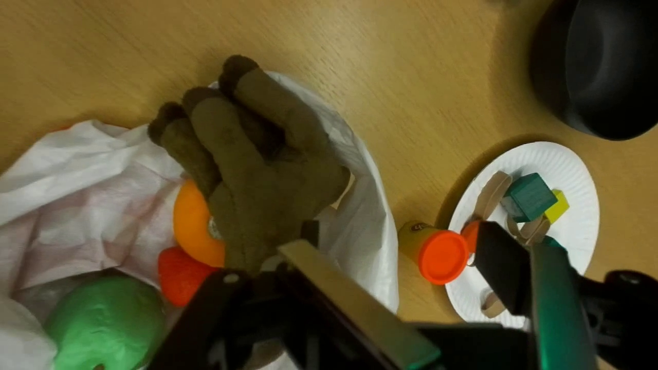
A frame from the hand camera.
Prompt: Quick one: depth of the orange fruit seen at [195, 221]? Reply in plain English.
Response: From where the picture was taken, the orange fruit seen at [195, 221] is about 25.4 cm away.

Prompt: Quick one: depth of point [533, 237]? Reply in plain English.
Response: From where the picture was taken, point [533, 237] is about 42.1 cm away.

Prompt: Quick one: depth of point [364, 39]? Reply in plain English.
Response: From where the picture was taken, point [364, 39] is about 31.9 cm away.

